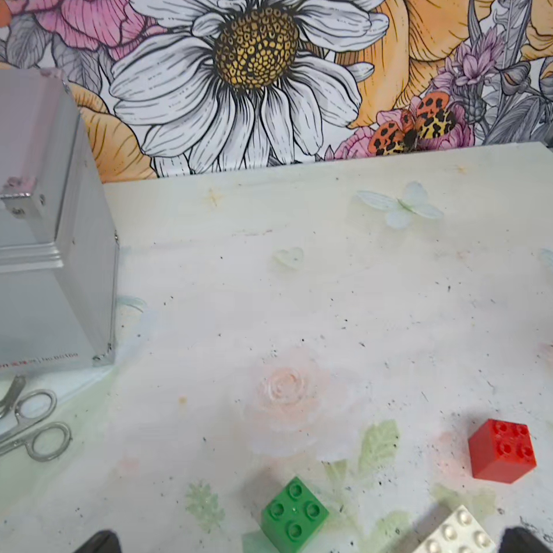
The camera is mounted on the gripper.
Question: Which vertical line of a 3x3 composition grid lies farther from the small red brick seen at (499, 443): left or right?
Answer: Left

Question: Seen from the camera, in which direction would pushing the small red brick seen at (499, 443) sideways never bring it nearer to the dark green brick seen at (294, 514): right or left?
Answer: Right

